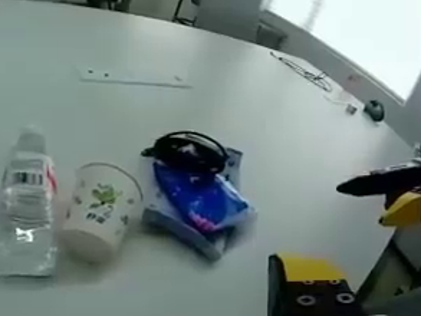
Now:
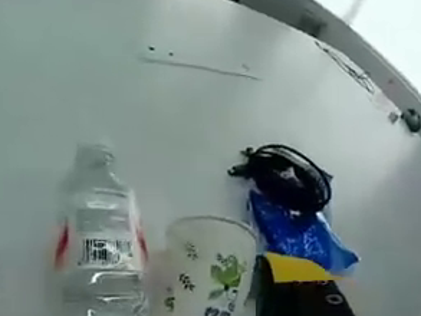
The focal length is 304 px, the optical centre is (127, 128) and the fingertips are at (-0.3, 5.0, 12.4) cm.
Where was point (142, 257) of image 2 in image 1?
[52, 189]
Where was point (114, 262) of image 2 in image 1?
[30, 185]
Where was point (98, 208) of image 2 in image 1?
[24, 159]
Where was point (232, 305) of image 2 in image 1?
[107, 214]
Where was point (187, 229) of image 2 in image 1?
[83, 172]
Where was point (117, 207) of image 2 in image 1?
[36, 158]
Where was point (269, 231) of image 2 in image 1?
[169, 191]
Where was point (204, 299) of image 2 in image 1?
[86, 208]
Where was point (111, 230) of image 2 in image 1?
[30, 168]
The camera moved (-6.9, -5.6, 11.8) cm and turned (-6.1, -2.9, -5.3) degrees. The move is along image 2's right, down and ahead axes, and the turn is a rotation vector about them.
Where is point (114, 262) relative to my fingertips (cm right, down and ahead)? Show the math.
Match in image 1: (30, 185)
Lens distortion: significant, but it mostly cancels in the depth
Without the rotation = (30, 185) rotated by (6.1, 2.9, 5.3) degrees = (45, 143)
Parallax in y = 143 − 262 = -119 px
Pixels from centre = 143 − 128 = 15 px
Depth = (focal length × move down − pixels from centre × move ahead) ÷ parallax = (304 × (-5.6) − 15 × 11.8) ÷ (-119) = (-1702.4 − 177) ÷ (-119) = -1879.4 ÷ (-119) = 15.8 cm
Right of the camera ≈ -0.8 cm
Down from the camera ≈ 7.5 cm
Offset = (right, down, depth) − fingertips = (-0.8, 7.5, 15.8) − (-0.3, 5.0, 12.4) = (-0.5, 2.5, 3.4) cm
Between the fingers? no
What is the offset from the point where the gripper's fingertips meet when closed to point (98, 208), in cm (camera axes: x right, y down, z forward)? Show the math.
Match in image 1: (24, 159)
Lens distortion: small
Without the rotation = (24, 159) rotated by (6.1, 2.9, 5.3) degrees = (40, 118)
Parallax in y = 118 − 208 = -90 px
Pixels from centre = 118 − 128 = -10 px
Depth = (focal length × move down − pixels from centre × move ahead) ÷ parallax = (304 × (-5.6) − (-10) × 11.8) ÷ (-90) = (-1702.4 − (-118)) ÷ (-90) = -1584.4 ÷ (-90) = 17.6 cm
Right of the camera ≈ -1.7 cm
Down from the camera ≈ 4.8 cm
Offset = (right, down, depth) − fingertips = (-1.7, 4.8, 17.6) − (-0.3, 5.0, 12.4) = (-1.4, -0.2, 5.2) cm
Between the fingers? no
